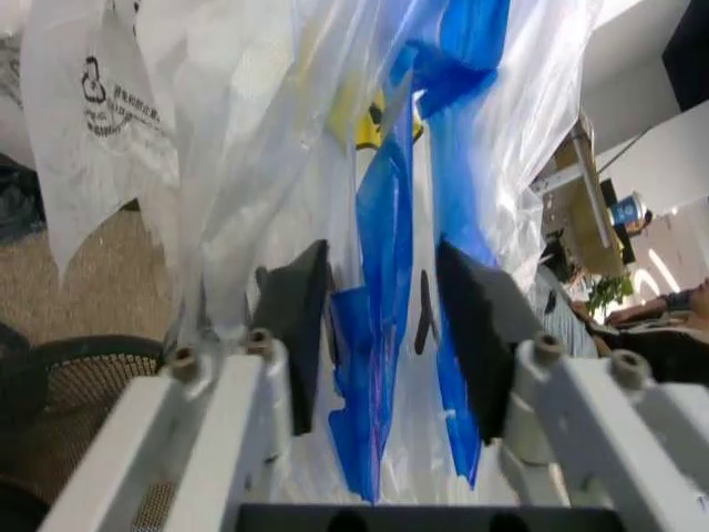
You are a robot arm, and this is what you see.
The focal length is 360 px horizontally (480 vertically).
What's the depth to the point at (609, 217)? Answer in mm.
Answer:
Roughly 1414 millimeters.
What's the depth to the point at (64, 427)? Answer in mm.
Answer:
Roughly 356 millimeters.
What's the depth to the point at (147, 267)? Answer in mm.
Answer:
Roughly 478 millimeters.
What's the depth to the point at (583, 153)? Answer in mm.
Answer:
Roughly 1443 millimeters.
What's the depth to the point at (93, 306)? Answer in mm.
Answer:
Roughly 411 millimeters.
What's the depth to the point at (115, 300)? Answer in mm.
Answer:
Roughly 433 millimeters.
